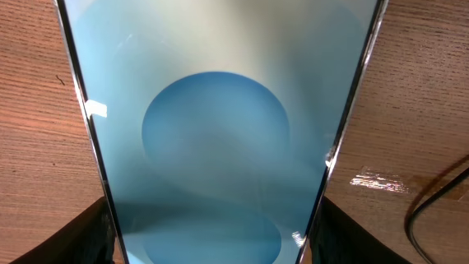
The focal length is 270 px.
Q1. Starting from the current fingertip position, how should the arm move in the gripper frame to reach the phone at <220, 53>?
A1. 0.2 centimeters right, then 5.8 centimeters up, then 0.9 centimeters back

